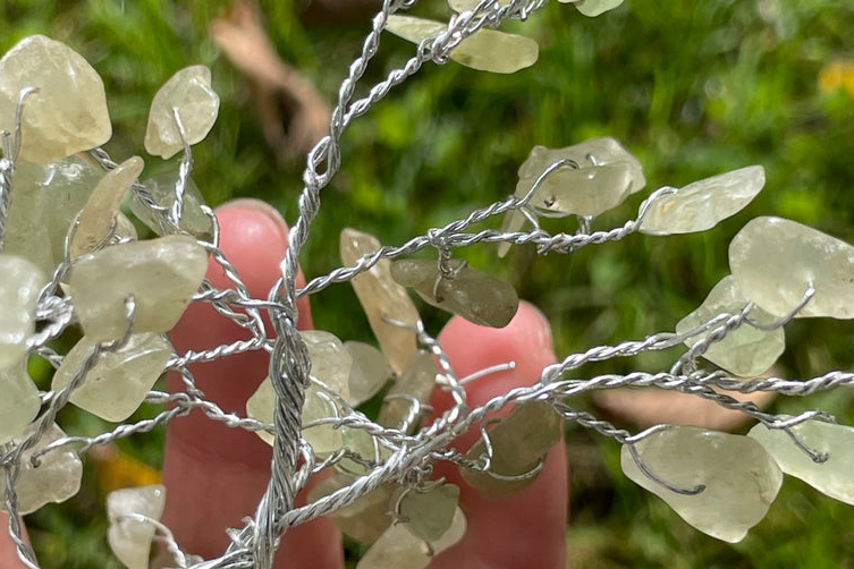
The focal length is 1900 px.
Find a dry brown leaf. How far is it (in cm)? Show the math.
Pixel: (674, 408)
Edges: (594, 406), (766, 406)
Size in the image = 766 − 594 = 172 px
True size ≈ 5.0 cm
Distance from the camera = focal length × true size ÷ size in the image = 1900 × 5.0 ÷ 172 = 55.2 cm
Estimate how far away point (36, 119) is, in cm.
32.4
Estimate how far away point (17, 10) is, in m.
0.592
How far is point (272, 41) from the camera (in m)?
0.589
